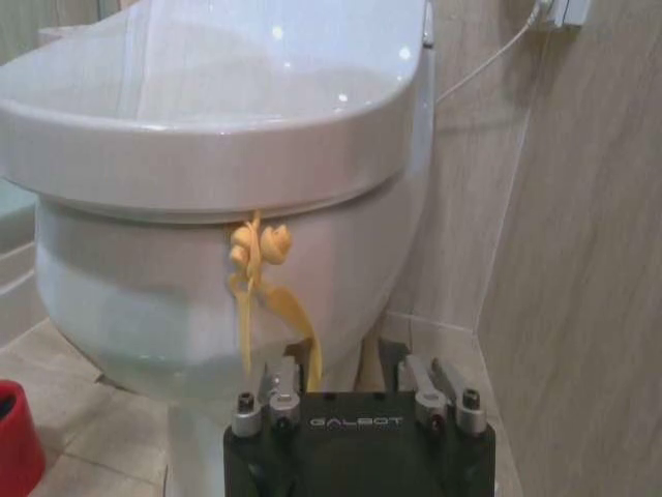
depth of the toilet bowl at column 136, row 312 - 193 mm
distance from camera to the surface at column 181, row 387 - 214 mm
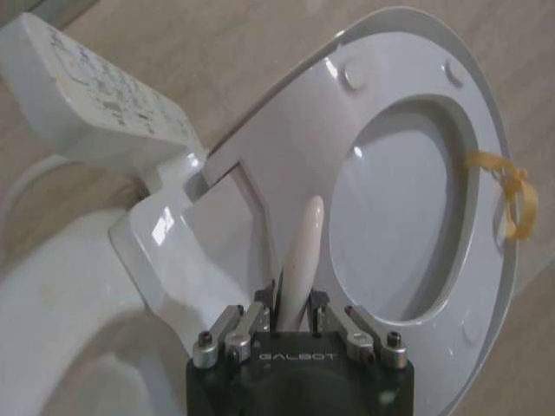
depth of the surface at column 335, row 165 - 343 mm
distance from camera to the handle at column 303, row 252 - 186 mm
